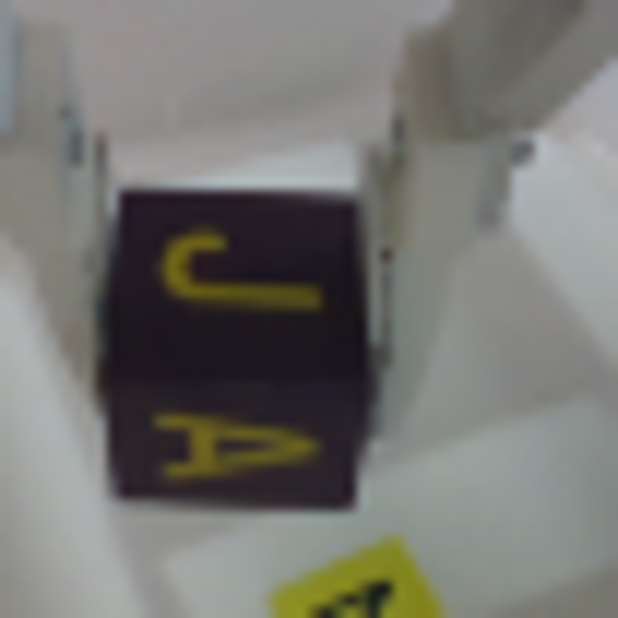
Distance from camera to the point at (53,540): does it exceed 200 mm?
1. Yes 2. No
1
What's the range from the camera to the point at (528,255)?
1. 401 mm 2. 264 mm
1
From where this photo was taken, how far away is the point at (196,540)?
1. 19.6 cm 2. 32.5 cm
2
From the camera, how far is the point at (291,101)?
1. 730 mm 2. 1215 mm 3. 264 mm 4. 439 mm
4
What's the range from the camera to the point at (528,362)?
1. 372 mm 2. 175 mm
1
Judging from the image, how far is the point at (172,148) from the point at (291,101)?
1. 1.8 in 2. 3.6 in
1
